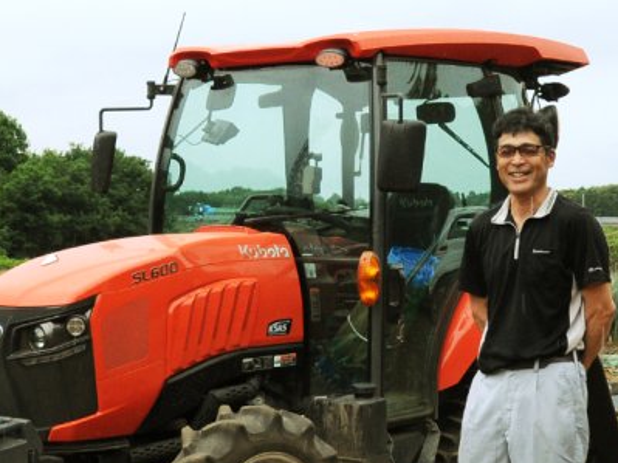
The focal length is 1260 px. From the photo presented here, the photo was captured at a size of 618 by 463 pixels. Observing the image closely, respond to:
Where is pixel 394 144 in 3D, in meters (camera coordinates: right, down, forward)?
(0.32, -0.33, 4.79)

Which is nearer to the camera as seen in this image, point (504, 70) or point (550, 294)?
point (550, 294)

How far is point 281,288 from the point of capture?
5436 millimetres

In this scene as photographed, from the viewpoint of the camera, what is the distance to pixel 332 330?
556 cm

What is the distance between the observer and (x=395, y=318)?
5.57m

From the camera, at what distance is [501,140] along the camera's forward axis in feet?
14.2

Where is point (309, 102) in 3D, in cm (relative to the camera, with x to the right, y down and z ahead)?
(0, -57, 568)

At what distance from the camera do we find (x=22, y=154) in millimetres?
64073

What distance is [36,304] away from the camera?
16.5 ft

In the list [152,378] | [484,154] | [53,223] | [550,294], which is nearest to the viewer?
[550,294]

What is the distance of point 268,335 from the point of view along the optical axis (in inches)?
213

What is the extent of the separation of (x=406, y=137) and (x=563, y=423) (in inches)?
50.6

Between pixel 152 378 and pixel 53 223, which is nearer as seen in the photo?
pixel 152 378

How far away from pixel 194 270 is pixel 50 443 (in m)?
0.88

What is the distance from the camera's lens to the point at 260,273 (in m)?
5.37

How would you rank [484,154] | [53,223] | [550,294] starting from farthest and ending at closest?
1. [53,223]
2. [484,154]
3. [550,294]

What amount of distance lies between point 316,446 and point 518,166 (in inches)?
57.2

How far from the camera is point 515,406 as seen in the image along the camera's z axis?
423cm

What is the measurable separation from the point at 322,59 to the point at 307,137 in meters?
0.40

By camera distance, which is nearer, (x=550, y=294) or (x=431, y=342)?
(x=550, y=294)

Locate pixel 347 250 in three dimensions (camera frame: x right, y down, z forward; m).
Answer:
(0.17, 0.08, 5.53)

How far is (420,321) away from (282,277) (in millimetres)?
733

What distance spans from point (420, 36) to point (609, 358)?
9.78 m
